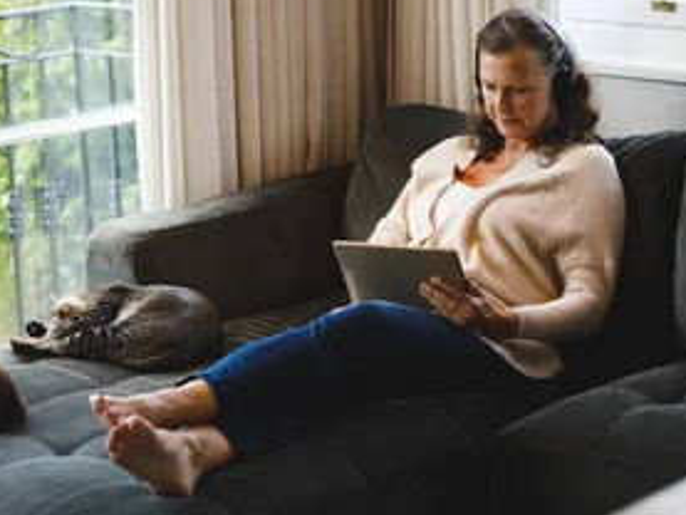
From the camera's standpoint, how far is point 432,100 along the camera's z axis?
4817 millimetres

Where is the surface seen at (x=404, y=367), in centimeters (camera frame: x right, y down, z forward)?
(11, 20, 356)

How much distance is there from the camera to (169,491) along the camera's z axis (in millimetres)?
3114

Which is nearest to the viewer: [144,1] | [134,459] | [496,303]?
[134,459]

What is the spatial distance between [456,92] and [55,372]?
1382 millimetres

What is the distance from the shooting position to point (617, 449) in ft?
10.9

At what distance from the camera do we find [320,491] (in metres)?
3.21

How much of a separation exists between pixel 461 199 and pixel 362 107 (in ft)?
3.36

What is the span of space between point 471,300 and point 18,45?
4.44 feet

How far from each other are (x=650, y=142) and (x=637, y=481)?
0.97 m

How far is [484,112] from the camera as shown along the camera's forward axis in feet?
13.3

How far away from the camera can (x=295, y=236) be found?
442 centimetres

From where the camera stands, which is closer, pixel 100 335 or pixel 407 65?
pixel 100 335

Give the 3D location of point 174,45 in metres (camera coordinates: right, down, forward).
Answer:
(-0.38, -0.47, 4.45)

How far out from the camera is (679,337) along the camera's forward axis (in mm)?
3899

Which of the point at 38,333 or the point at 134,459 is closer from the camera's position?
the point at 134,459

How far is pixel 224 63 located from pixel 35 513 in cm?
170

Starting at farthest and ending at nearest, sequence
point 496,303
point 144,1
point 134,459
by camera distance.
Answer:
1. point 144,1
2. point 496,303
3. point 134,459

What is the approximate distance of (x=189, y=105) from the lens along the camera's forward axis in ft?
14.8

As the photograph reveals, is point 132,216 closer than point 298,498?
No

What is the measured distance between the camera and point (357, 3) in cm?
487

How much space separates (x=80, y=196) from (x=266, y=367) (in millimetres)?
1299

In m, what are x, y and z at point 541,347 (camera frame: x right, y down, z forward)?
(0.37, 0.17, 3.74)
